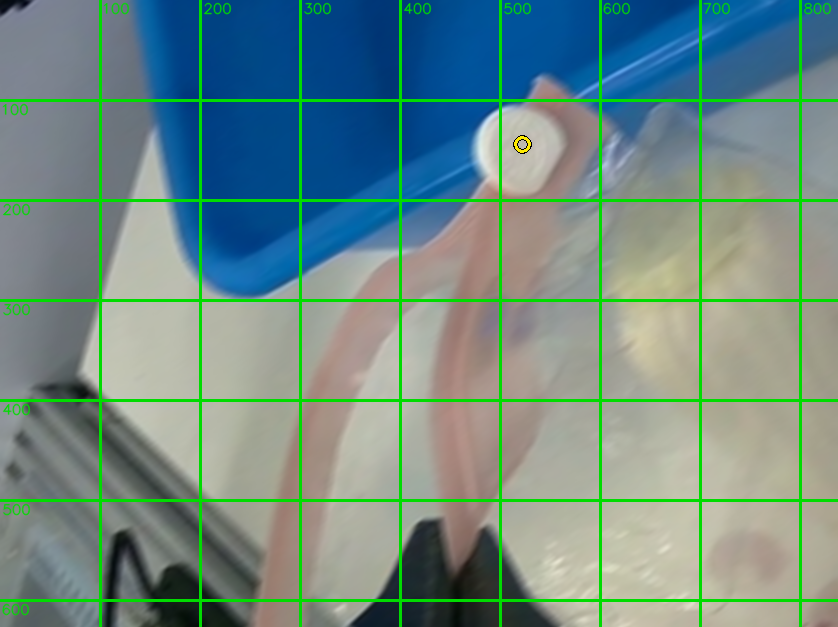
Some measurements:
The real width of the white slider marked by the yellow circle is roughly 1.5 centimeters.
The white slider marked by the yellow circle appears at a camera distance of 17.2 centimeters.
